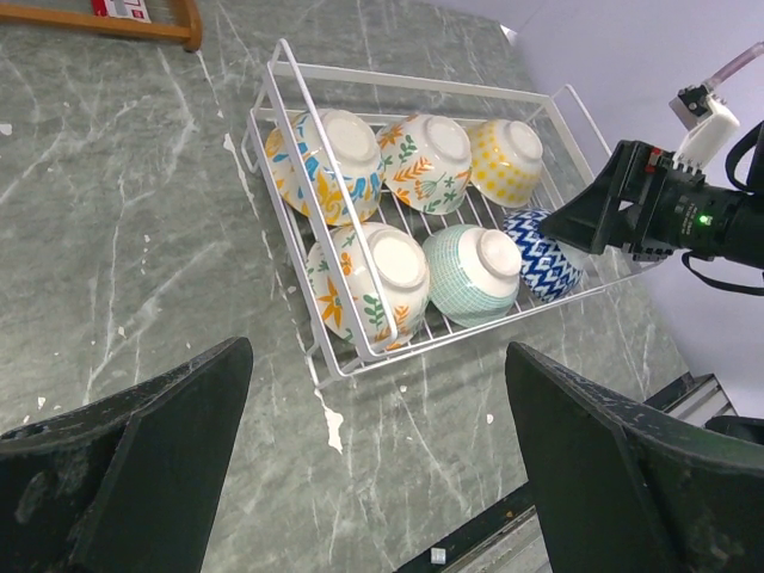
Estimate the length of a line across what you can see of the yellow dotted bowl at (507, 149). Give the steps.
Physical size ≈ 9.9 cm
Edge pixels: (505, 121), (505, 205)
Apparent size = 205 − 121 = 84 px
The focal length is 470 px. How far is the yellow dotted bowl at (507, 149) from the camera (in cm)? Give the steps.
Depth = focal length × physical size / apparent size = 470 × 9.9 / 84 = 55.4 cm
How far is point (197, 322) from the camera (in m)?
0.379
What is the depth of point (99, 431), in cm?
7.4
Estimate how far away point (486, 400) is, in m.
0.493
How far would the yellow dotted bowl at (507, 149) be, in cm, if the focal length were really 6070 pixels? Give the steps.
Depth = focal length × physical size / apparent size = 6070 × 9.9 / 84 = 715.4 cm
